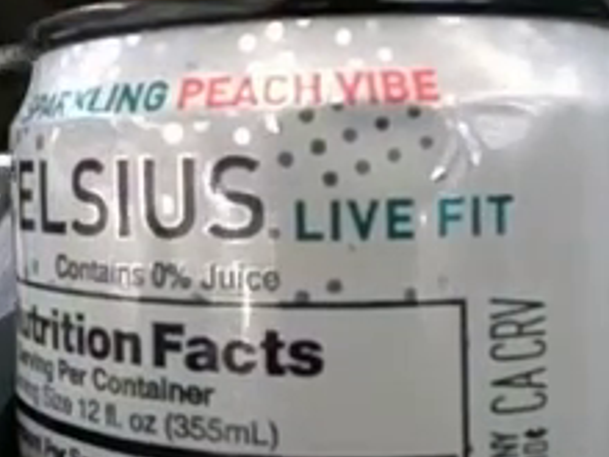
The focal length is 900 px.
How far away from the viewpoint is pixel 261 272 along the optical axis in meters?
0.064

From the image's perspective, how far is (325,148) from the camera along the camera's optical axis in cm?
6.3

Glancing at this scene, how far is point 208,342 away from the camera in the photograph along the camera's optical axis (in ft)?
0.212

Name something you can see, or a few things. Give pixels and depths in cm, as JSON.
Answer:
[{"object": "white soda can", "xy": [333, 247], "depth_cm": 6.3}]

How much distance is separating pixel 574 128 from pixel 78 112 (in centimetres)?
3.7

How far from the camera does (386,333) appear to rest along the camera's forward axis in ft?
0.210

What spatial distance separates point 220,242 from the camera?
64 mm

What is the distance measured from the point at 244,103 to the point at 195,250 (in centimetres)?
1.1

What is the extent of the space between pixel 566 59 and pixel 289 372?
0.102 feet

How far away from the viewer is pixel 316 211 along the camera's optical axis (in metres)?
0.063

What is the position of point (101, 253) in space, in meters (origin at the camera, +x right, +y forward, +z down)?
(-0.016, 0.067, 0.002)

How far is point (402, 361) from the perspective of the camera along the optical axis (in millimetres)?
64

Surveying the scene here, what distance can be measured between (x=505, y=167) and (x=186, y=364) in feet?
0.087

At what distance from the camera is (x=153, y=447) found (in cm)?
6.6

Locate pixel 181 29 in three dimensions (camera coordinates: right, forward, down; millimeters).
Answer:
(-9, 66, -15)
